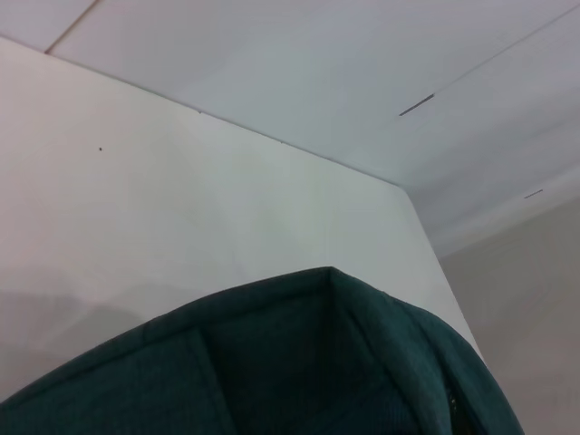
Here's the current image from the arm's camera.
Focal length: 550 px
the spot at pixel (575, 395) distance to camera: 143 cm
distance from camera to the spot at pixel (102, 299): 32 cm
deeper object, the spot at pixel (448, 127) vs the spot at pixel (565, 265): The spot at pixel (565, 265)
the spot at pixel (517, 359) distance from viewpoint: 149 cm
